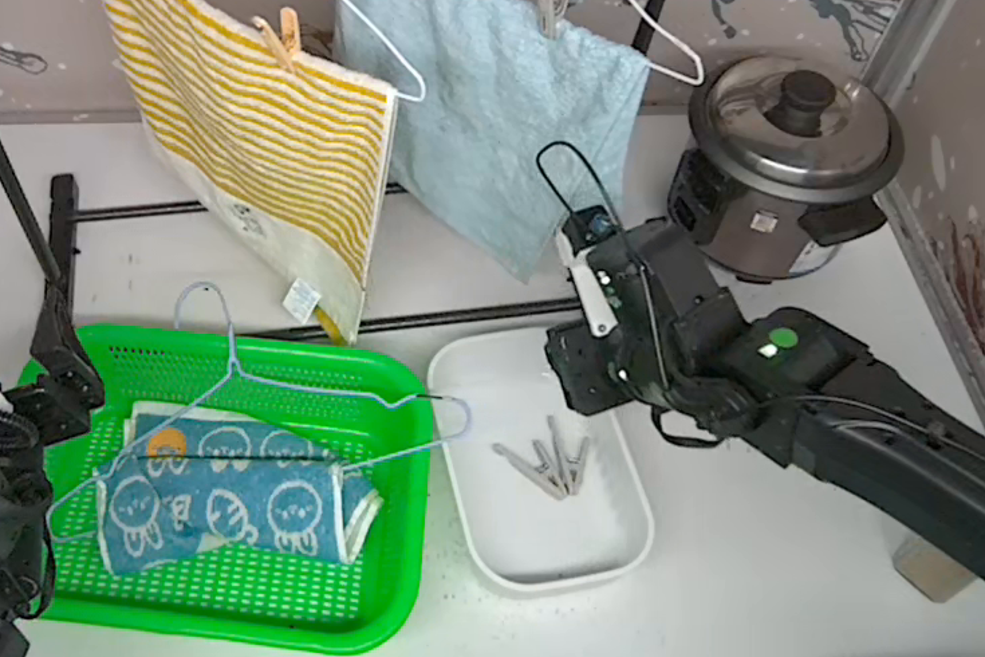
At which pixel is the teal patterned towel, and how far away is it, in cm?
(185, 483), 88.0 cm
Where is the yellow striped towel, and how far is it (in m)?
(290, 148), 0.857 m
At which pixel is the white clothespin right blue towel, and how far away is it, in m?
(550, 2), 0.763 m
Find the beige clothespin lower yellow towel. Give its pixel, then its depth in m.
(286, 42), 0.750 m
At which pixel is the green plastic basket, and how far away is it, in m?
(366, 389), 0.913 m
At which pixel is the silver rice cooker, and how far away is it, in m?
(785, 161), 0.945 m
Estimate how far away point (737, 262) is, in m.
1.049
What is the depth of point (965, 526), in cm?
48.4
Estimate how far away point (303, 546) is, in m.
0.841
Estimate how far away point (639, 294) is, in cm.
62.5
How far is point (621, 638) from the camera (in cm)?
83.8
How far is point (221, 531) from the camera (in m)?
0.854
